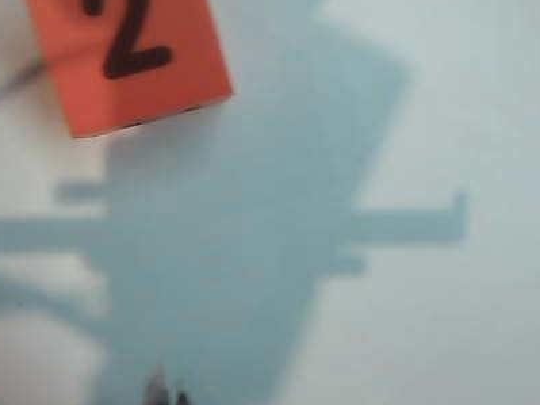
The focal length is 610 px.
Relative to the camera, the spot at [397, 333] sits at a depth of 246 mm.
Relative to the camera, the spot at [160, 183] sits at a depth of 228 mm.
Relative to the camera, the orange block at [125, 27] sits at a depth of 172 mm.
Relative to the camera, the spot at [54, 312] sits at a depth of 228 mm.
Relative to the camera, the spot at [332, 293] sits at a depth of 241 mm.
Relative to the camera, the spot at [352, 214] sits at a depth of 239 mm.
